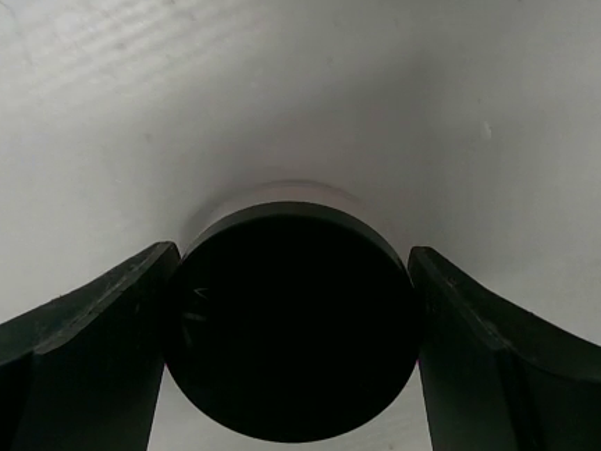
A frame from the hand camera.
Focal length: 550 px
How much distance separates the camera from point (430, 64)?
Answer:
13.7 centimetres.
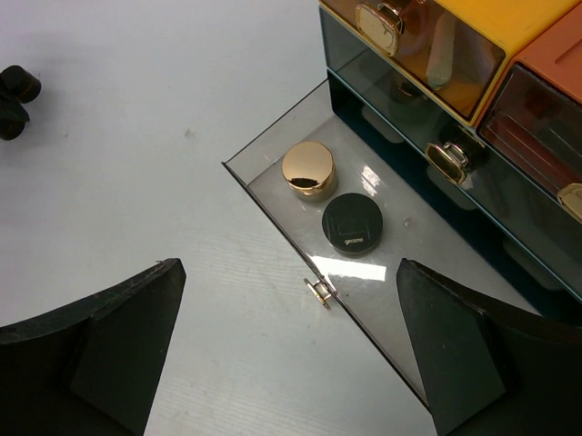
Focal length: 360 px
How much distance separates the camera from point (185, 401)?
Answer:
37.4 centimetres.
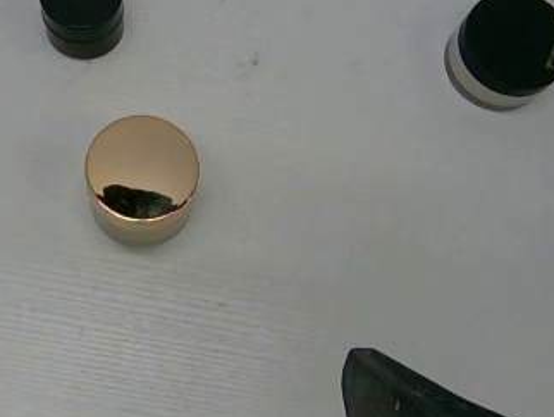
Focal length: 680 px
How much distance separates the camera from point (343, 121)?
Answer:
39.8 centimetres.
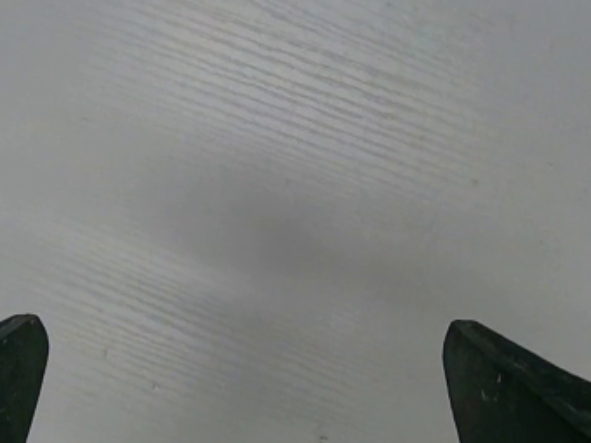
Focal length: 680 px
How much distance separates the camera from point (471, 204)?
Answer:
27.5 centimetres.
